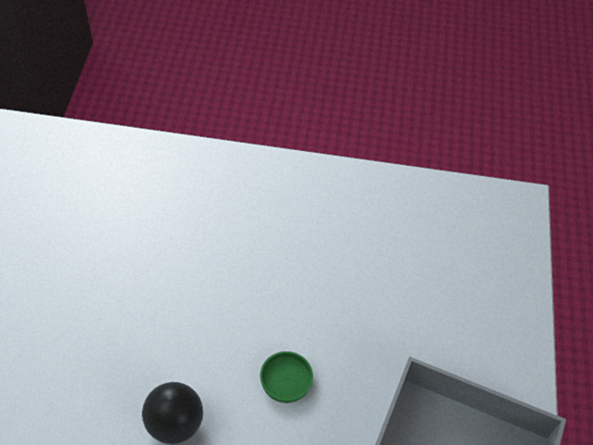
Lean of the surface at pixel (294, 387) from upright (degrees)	90
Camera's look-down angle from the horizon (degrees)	56
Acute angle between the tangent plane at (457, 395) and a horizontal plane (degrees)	90
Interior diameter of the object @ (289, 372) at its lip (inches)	2
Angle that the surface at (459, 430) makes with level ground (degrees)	0
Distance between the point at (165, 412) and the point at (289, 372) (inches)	6
